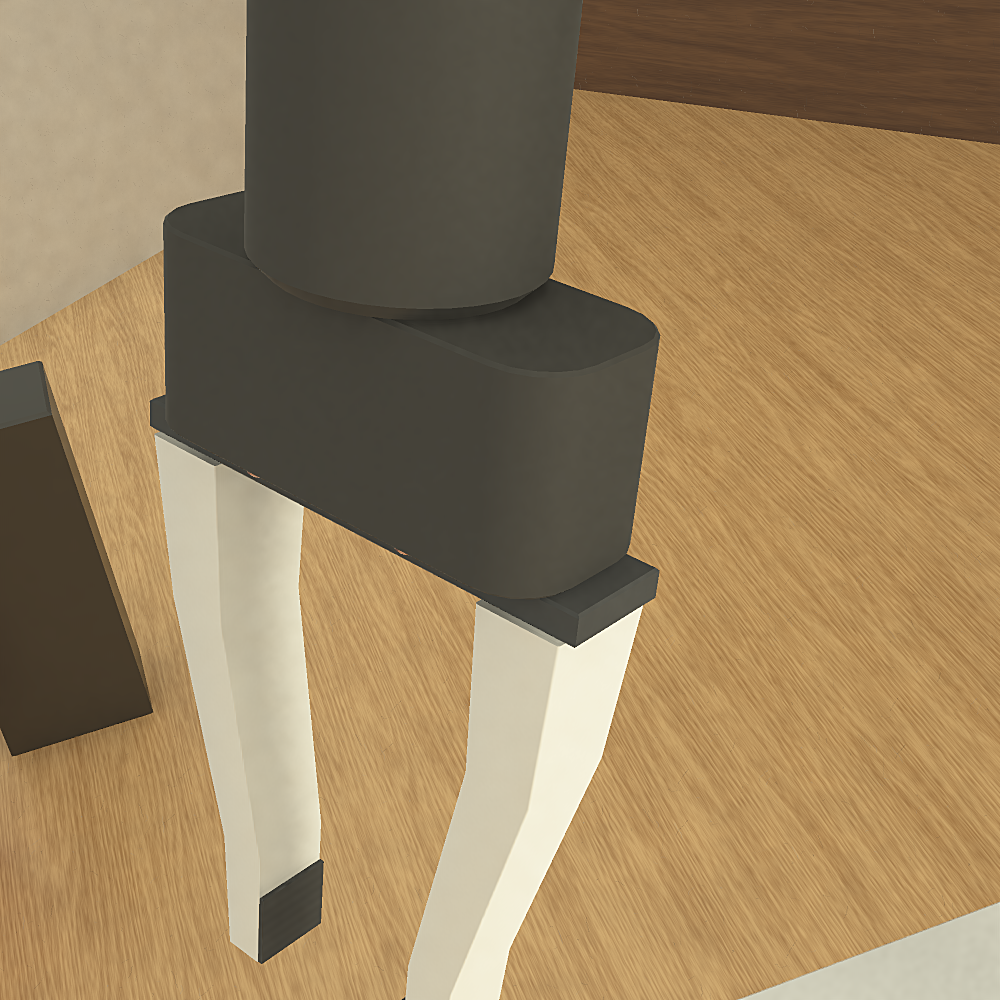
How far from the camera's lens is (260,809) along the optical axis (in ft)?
1.03

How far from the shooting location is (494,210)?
22.6 centimetres

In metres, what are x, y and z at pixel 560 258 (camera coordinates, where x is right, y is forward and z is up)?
(0.106, 2.790, 0.422)

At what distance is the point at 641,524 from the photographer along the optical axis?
2110mm

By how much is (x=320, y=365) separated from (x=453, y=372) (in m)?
0.03

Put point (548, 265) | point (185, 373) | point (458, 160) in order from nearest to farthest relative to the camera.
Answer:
point (458, 160), point (548, 265), point (185, 373)

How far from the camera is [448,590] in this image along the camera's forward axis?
204.7cm

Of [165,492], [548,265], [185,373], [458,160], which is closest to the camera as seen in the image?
[458,160]

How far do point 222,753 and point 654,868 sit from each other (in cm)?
136.5

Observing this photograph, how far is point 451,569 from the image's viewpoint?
0.787 ft

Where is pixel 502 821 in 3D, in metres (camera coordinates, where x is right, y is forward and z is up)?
(0.000, 0.262, -0.053)

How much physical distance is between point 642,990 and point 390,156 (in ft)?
4.55

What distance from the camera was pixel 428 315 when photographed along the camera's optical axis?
0.759 feet

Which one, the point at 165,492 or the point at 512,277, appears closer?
the point at 512,277

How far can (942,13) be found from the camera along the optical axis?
2.87m

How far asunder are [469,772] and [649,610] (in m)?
1.71

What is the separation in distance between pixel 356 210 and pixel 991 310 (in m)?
2.37

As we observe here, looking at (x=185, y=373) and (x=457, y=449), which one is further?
(x=185, y=373)

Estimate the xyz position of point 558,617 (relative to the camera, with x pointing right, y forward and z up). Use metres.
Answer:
(0.009, 0.238, -0.017)

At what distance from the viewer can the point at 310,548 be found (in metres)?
2.17

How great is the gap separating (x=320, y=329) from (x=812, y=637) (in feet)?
5.56

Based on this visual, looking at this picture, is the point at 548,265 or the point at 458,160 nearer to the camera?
the point at 458,160

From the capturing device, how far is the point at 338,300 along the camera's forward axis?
229mm
